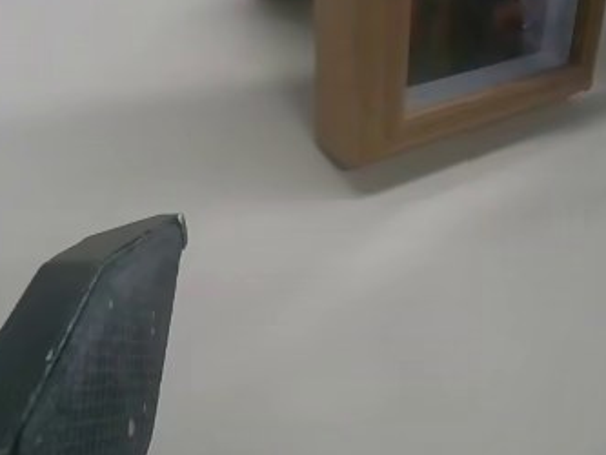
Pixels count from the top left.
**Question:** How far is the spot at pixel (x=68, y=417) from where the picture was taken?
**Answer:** The camera is 6.6cm from the spot at pixel (x=68, y=417).

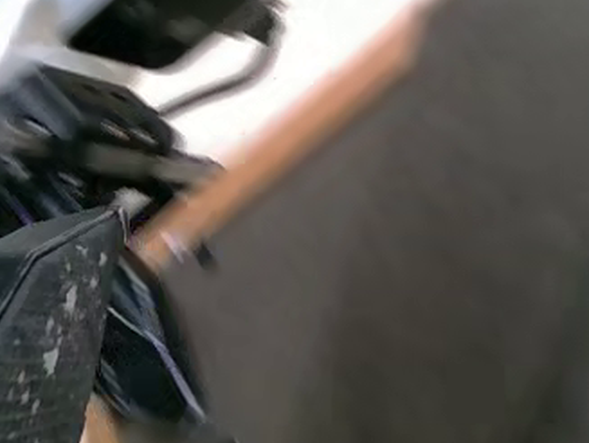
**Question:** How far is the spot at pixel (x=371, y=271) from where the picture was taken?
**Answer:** The camera is 11.6cm from the spot at pixel (x=371, y=271).

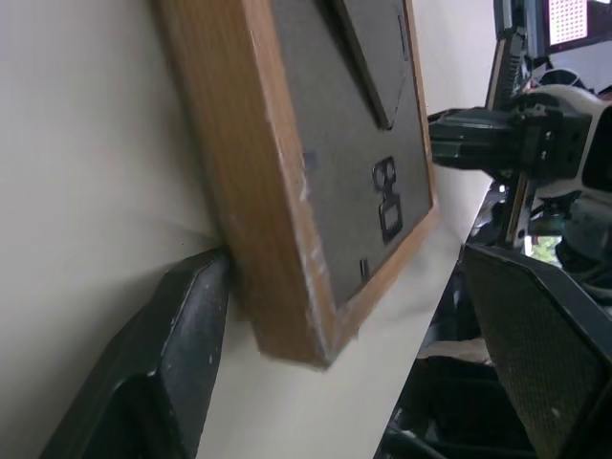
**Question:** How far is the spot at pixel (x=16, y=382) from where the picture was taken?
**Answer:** The camera is 6.7cm from the spot at pixel (x=16, y=382).

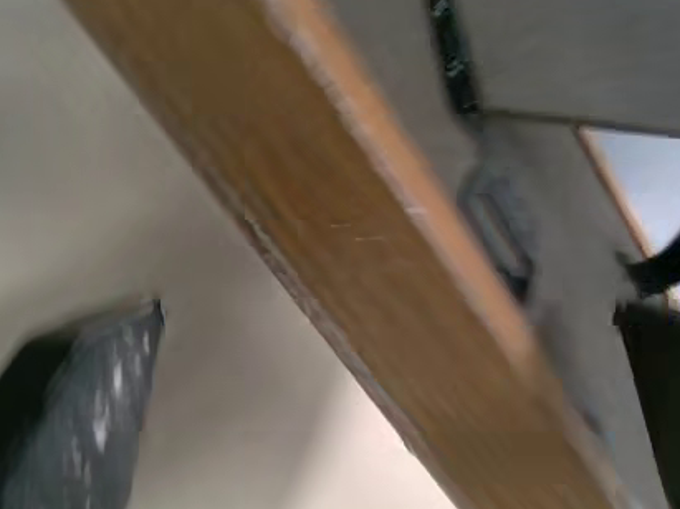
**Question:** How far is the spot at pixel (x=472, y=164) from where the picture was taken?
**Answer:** The camera is 10.4cm from the spot at pixel (x=472, y=164).

